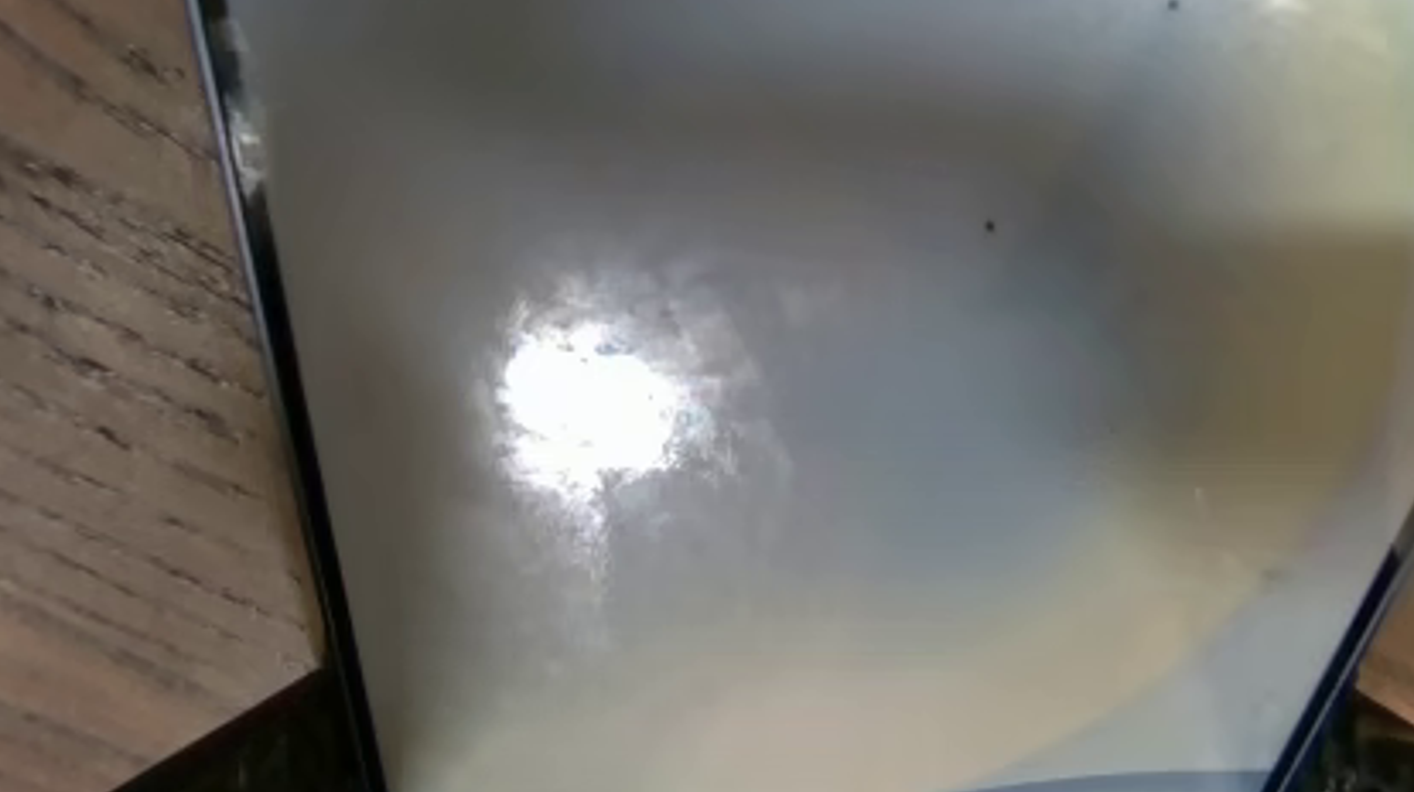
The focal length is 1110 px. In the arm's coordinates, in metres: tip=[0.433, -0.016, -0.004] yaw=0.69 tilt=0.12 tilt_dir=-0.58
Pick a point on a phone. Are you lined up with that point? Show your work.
Phone: at (934, 128)
Going straight down, the gripper lands at: (832, 718)
Offset right in the image ≈ 0.006 m
Offset up in the image ≈ 0.053 m
Image right, in the arm's axes = (cos(yaw), sin(yaw)) = (cos(0.69), sin(0.69)) = (0.771, 0.637)
Image up, in the arm's axes = (-sin(yaw), cos(yaw)) = (-0.637, 0.771)
Move = offset right × image right + offset up × image up = 0.006 × (0.771, 0.637) + 0.053 × (-0.637, 0.771) = (-0.029, 0.045) m
New position = tip + move = (0.433, -0.016) + (-0.029, 0.045) = (0.404, 0.029) m
Length of the move = √((-0.029)² + 0.045²) = 0.054 m
Lined up (within 0.02 m)? 0.054 ≥ 0.02, so no
